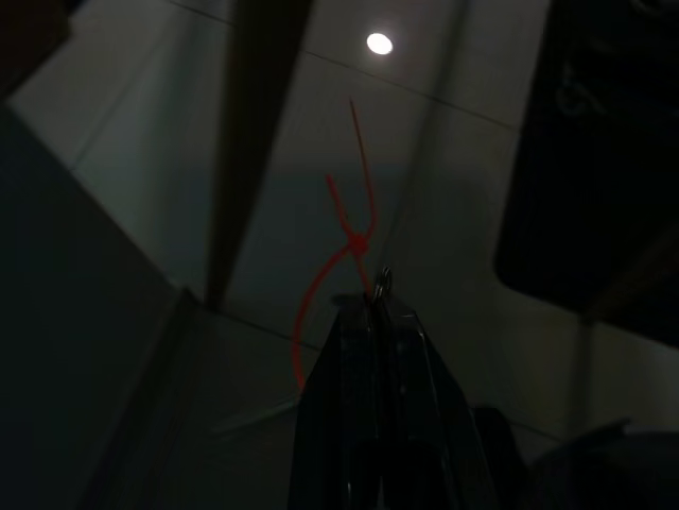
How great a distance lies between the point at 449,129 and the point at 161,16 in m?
0.65

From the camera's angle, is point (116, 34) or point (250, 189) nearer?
point (250, 189)

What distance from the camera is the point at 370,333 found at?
0.09m

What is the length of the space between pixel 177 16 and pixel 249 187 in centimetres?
72.7

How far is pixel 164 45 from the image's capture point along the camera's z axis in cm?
87.4

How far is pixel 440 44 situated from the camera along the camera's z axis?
957 mm

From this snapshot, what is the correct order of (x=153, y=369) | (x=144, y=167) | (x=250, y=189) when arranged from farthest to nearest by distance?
1. (x=144, y=167)
2. (x=153, y=369)
3. (x=250, y=189)

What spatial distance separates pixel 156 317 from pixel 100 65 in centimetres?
59.5

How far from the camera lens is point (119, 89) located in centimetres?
83.3

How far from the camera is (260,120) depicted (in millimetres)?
314

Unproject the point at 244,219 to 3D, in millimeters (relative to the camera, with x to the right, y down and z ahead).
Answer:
(-101, -40, 451)

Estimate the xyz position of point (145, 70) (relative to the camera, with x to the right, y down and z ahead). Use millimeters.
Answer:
(-393, -377, 852)

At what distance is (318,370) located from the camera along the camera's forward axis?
8.4 cm

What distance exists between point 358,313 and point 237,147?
28.2cm

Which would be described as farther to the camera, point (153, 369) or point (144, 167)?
point (144, 167)

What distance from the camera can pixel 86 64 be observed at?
844mm

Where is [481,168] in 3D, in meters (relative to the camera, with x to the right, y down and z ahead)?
(0.284, -0.180, 0.863)

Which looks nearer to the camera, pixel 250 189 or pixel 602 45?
pixel 250 189

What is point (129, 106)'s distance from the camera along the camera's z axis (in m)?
0.82

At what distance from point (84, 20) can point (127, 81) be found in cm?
18.3

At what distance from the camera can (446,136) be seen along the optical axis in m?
0.88

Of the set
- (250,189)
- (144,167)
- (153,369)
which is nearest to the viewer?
(250,189)
